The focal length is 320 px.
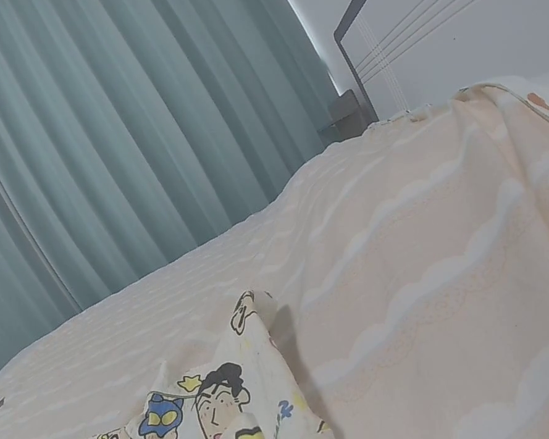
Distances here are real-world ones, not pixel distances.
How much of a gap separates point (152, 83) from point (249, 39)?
1.597 feet

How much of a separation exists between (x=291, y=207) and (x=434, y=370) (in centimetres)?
42.8

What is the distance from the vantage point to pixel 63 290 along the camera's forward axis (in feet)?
4.876

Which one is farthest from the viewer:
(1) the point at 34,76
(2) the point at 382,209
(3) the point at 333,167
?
(1) the point at 34,76

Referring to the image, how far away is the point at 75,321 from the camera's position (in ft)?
3.712

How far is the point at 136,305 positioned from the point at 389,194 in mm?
734

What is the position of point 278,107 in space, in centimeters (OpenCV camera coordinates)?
(2.1, -52.7, 151.4)

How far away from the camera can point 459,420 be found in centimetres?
9.3

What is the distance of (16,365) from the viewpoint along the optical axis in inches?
36.62

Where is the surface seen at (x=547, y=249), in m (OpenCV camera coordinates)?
(0.123, 0.007, 0.121)

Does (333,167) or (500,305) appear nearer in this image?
(500,305)

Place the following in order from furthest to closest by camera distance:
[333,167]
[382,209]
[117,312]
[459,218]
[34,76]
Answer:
[34,76] > [117,312] > [333,167] > [382,209] > [459,218]

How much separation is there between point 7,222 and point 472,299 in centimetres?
198.6

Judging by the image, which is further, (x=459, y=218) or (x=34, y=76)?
(x=34, y=76)

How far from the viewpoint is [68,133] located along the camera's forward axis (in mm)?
1402

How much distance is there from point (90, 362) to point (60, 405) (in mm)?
135

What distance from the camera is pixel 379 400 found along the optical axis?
12.7 centimetres

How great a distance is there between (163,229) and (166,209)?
0.104 m

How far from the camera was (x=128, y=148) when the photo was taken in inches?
57.23

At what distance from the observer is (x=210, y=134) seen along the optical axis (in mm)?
1494

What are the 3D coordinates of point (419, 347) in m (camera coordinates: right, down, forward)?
(0.067, 0.056, 0.131)

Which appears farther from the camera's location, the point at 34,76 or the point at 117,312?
the point at 34,76

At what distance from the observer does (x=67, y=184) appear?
143.7cm
